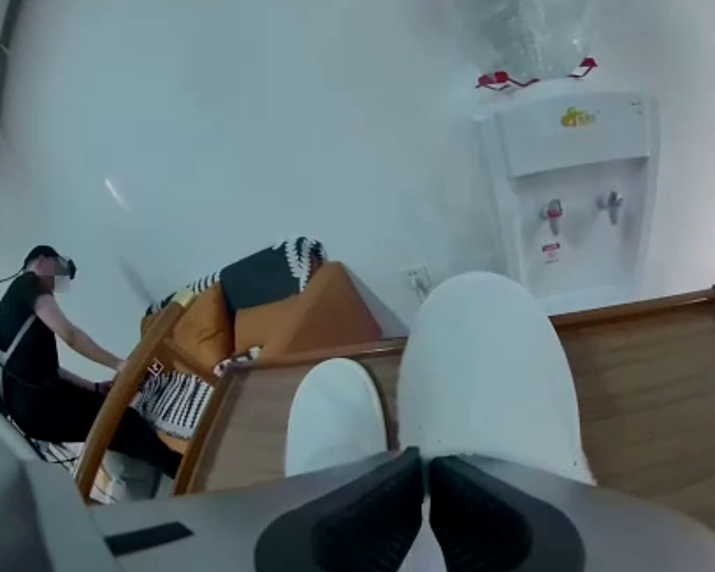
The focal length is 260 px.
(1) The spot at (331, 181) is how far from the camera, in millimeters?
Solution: The depth is 791 millimeters.
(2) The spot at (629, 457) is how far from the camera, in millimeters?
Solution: The depth is 93 millimeters.
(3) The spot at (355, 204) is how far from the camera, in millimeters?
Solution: The depth is 810 millimeters.
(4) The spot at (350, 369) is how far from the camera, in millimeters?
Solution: The depth is 278 millimeters.
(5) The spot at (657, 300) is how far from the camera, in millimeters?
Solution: The depth is 142 millimeters.
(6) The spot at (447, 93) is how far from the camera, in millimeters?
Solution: The depth is 539 millimeters.
